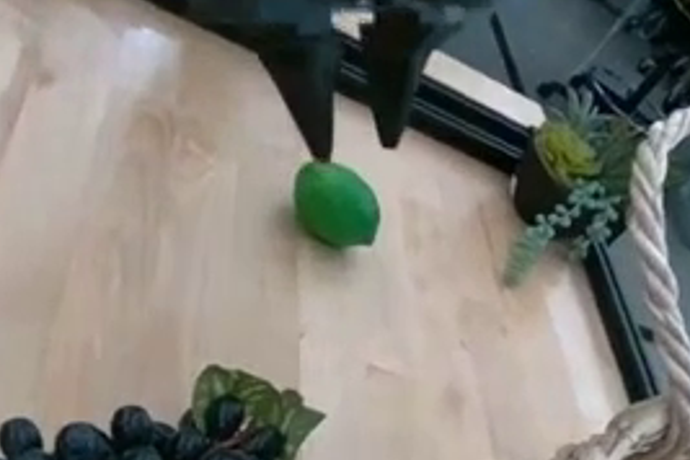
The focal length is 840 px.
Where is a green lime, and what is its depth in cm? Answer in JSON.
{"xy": [339, 215], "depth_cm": 55.4}
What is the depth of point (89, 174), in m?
0.495
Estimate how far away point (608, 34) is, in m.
3.610
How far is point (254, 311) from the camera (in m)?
0.503
